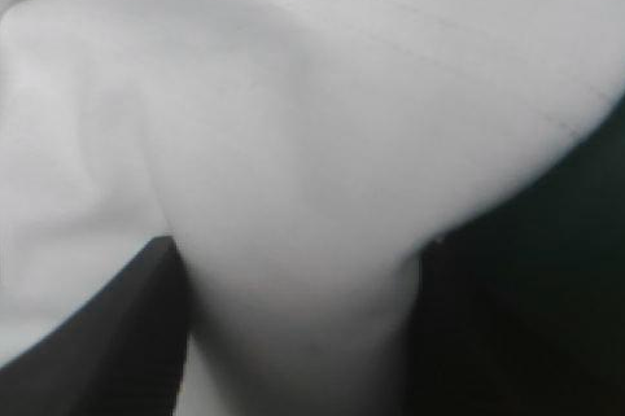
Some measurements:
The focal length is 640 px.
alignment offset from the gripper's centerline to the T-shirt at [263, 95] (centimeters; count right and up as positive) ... (-1, +4)
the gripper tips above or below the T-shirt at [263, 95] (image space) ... below
